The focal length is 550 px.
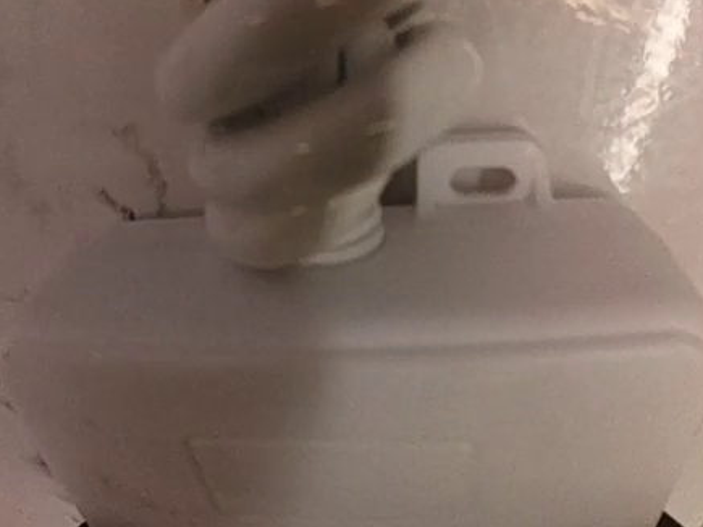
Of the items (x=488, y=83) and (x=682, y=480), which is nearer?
(x=488, y=83)

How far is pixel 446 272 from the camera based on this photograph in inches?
2.05

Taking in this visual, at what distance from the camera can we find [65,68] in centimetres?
6.6

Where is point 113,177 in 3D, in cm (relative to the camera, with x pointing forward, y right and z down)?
(7.3, -3.5, -1.2)

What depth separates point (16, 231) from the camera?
8.1 cm

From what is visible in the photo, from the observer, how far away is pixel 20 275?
0.09m

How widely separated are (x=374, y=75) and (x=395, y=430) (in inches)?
1.38

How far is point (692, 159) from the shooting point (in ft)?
0.20

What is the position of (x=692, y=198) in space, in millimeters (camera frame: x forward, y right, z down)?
(64, 46, -8)

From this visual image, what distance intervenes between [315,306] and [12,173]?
6.0 centimetres

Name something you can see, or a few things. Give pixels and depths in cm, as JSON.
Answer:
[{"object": "strip", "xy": [377, 379], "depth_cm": 4.6}]

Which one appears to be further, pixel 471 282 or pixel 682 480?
pixel 682 480

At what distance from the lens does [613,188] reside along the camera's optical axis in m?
0.07

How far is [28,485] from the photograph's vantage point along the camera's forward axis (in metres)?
0.12

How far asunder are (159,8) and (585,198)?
60mm

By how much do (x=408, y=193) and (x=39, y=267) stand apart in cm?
6.4

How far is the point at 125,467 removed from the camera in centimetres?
5.6
